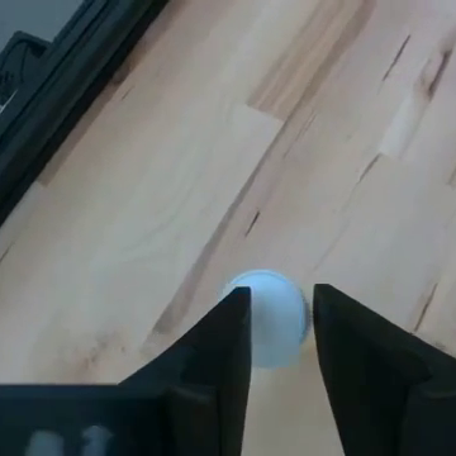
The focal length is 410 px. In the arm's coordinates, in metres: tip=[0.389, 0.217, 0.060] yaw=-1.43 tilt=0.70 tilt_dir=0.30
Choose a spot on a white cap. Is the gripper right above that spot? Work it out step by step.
White cap: at (269, 321)
Spot straight below the gripper: (280, 303)
Offset right in the image ≈ -0.004 m
Offset up in the image ≈ -0.005 m
Image right, in the arm's axes = (cos(yaw), sin(yaw)) = (cos(-1.43), sin(-1.43)) = (0.140, -0.990)
Image up, in the arm's axes = (-sin(yaw), cos(yaw)) = (0.990, 0.140)
Move = offset right * image right + offset up * image up = -0.004 * (0.140, -0.990) + (-0.005) * (0.990, 0.140) = (-0.006, 0.003) m
New position = tip + move = (0.389, 0.217) + (-0.006, 0.003) = (0.383, 0.220) m
Length of the move = sqrt((-0.006)^2 + 0.003^2) = 0.007 m
Lined up (within 0.02 m)? 0.007 < 0.02, so yes
